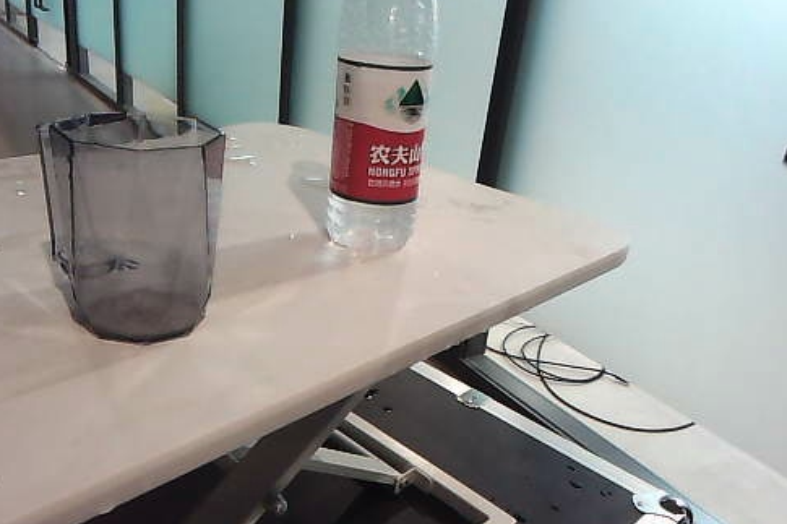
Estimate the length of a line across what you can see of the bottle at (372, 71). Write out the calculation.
True size: about 5.9 cm
Edges: (338, 68), (428, 76)
Size in pixels = sqrt((428 - 338)^2 + (76 - 68)^2) = 90 px
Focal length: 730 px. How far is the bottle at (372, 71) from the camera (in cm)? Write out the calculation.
Depth = focal length * true size / size in pixels = 730 * 5.9 / 90 = 47.9 cm
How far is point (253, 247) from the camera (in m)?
0.51
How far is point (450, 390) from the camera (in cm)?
96.4
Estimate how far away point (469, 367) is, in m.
1.81
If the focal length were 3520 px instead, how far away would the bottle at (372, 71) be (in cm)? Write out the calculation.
Depth = focal length * true size / size in pixels = 3520 * 5.9 / 90 = 230.8 cm
